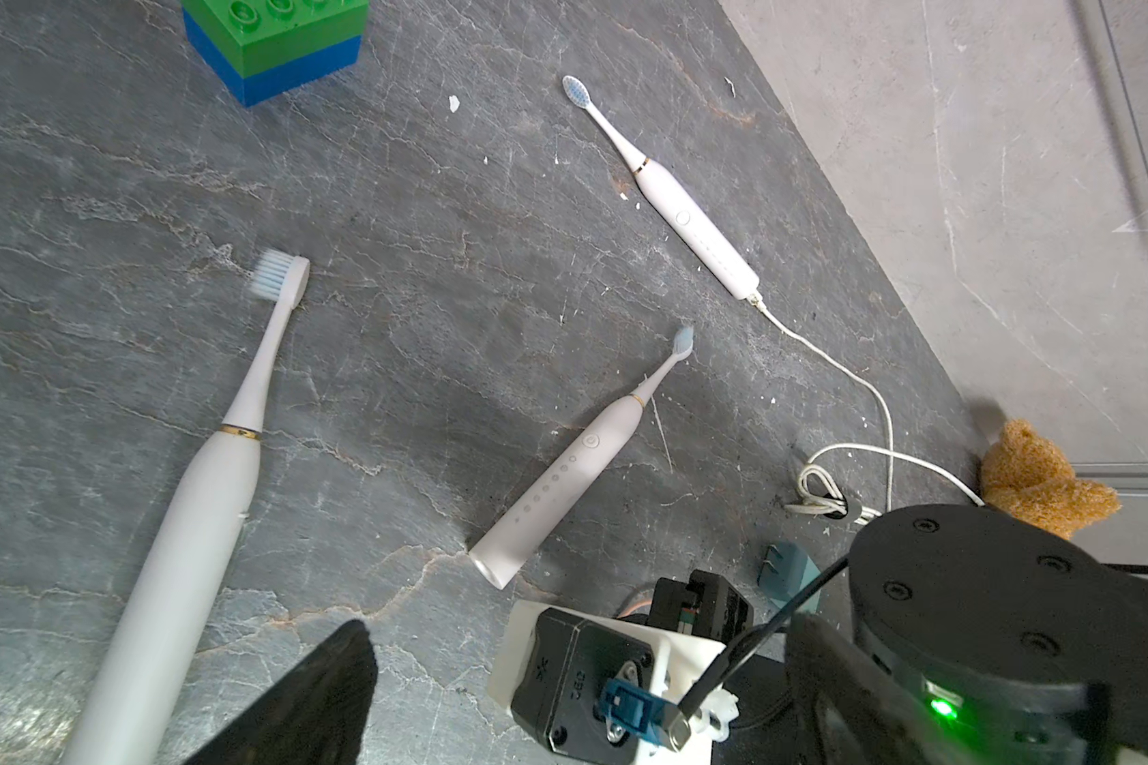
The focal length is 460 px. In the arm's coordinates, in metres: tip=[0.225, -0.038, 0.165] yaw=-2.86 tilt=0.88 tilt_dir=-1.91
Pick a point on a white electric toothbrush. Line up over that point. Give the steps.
White electric toothbrush: pixel (541, 506)
Where the gripper would land: (400, 563)
Error right in the picture ~ 0.065 m
Error up in the picture ~ 0.024 m
Picture right, in the arm's axes = (cos(yaw), sin(yaw)) = (cos(-2.86), sin(-2.86)) = (-0.961, -0.278)
Picture up, in the arm's axes = (-sin(yaw), cos(yaw)) = (0.278, -0.961)
Move = error right * picture right + error up * picture up = 0.065 * (-0.961, -0.278) + 0.024 * (0.278, -0.961) = (-0.056, -0.041) m
New position = tip + move = (0.225, -0.038) + (-0.056, -0.041) = (0.169, -0.079) m
Distance to move = sqrt((-0.056)**2 + (-0.041)**2) = 0.069 m
Lined up before the move (within 0.02 m)? 0.069 >= 0.02, so no
